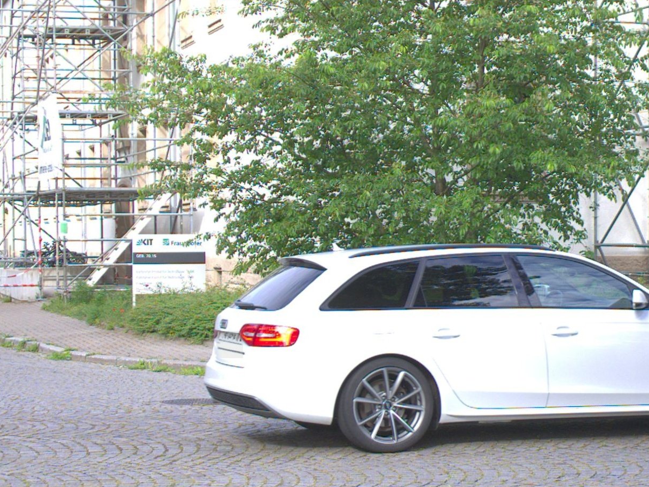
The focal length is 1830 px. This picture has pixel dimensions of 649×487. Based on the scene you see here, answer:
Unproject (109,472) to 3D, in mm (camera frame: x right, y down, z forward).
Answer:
(-1374, 1448, 11712)

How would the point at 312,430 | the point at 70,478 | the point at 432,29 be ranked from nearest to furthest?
the point at 70,478 < the point at 312,430 < the point at 432,29

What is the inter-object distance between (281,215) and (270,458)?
14.8m

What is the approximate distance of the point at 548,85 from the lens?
91.2ft

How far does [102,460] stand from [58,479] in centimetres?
65

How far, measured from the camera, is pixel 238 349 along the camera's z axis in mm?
12268

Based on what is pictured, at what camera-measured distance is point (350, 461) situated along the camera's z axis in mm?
12163

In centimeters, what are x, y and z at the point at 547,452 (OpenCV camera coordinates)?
(153, 142, 1248)

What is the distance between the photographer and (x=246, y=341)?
12091 mm

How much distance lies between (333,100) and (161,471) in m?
14.4

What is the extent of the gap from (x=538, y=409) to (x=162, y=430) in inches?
116

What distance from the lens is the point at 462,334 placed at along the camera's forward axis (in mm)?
12575

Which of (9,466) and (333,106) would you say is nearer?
(9,466)

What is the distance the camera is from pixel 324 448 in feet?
40.4

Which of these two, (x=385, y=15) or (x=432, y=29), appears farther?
(x=432, y=29)

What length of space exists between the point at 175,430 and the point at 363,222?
14.8 metres

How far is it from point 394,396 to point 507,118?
42.1ft

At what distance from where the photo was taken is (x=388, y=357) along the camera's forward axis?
12412 millimetres

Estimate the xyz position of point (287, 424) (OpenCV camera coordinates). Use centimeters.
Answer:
(-25, 121, 1230)

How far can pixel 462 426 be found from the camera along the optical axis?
12865 millimetres

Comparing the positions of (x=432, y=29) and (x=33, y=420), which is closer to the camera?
(x=33, y=420)

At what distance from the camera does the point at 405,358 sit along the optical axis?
12.5m

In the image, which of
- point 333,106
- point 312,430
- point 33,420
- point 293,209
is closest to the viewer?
point 312,430
